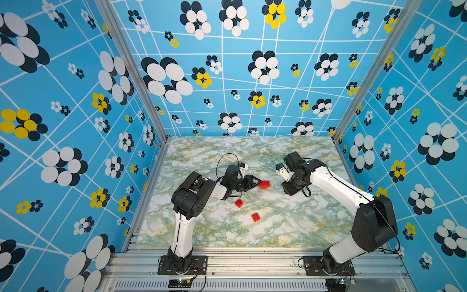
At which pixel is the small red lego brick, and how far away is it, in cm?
(256, 217), 86.6 cm
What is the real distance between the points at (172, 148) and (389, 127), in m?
1.187
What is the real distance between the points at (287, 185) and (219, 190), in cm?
29.4
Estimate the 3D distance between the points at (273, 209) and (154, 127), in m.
0.877
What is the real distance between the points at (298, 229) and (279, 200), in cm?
16.3
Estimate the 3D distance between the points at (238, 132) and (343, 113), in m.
0.672
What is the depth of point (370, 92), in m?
0.941
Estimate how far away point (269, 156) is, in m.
1.127
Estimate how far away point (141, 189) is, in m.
1.026
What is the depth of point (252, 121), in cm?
117.8
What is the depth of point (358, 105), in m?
1.020
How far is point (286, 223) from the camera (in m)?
0.866
